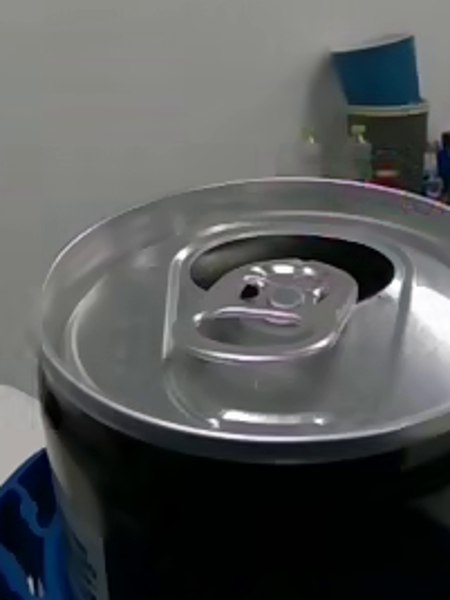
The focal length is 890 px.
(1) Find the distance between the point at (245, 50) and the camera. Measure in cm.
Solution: It's 181.7 cm away.
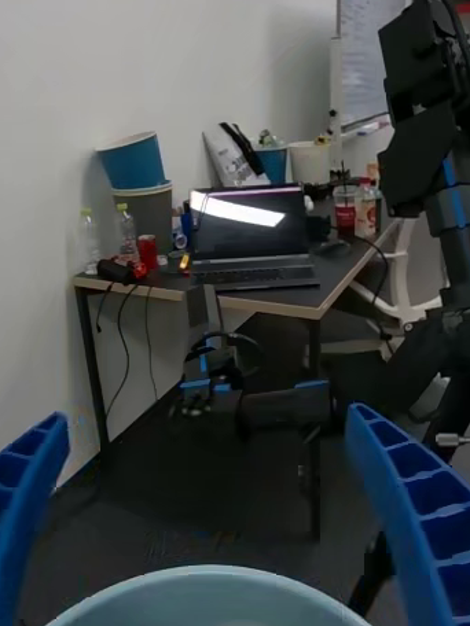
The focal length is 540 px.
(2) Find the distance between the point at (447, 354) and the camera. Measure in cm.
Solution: It's 34.8 cm away.
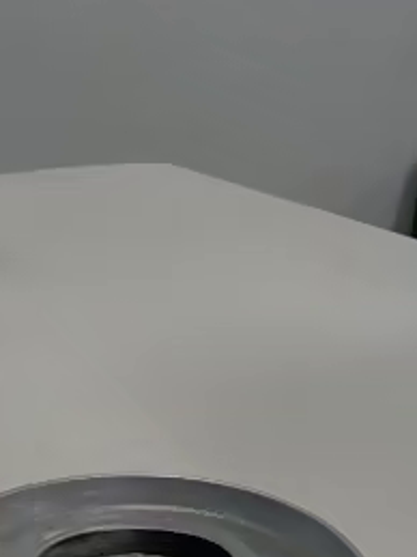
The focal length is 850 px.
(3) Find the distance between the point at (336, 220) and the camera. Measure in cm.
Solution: It's 74.6 cm away.
